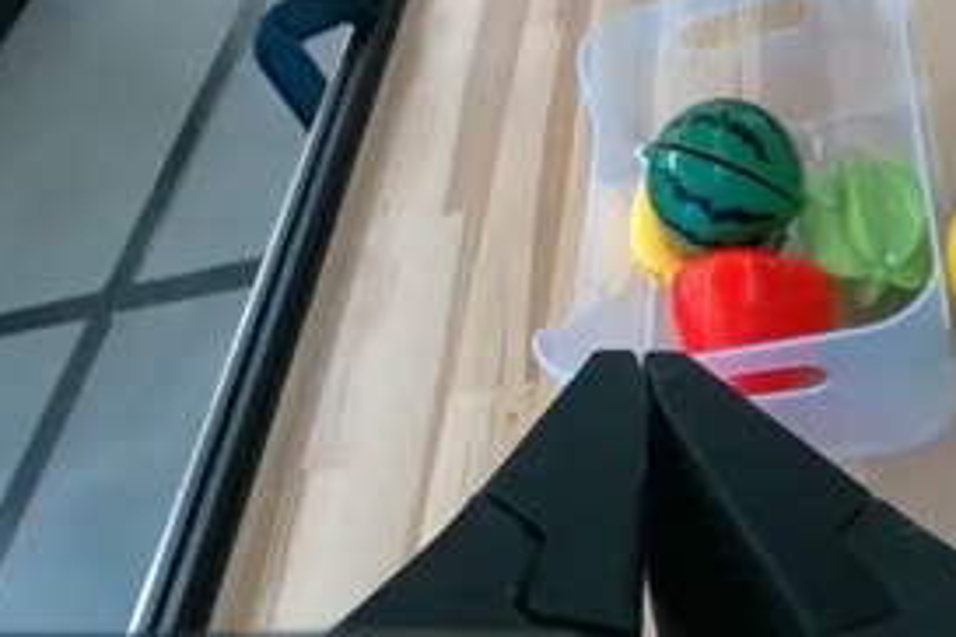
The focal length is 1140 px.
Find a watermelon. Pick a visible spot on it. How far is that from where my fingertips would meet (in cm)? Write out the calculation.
Where the fingertips would meet: at (660, 410), depth ≈ 11.0 cm
Watermelon: at (723, 152), depth ≈ 43.3 cm
Ahead = object depth − fingertip depth = 43.3 − 11.0 = 32.3 cm
Right of the fingertips ≈ 5.4 cm
Down from the fingertips ≈ -4.2 cm
Distance = √(ahead² + right² + down²) = √(32.3² + 5.4² + (-4.2)²) = 33.0 cm
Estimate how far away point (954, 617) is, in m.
0.059
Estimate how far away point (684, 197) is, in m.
0.434
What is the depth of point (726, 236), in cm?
43.4
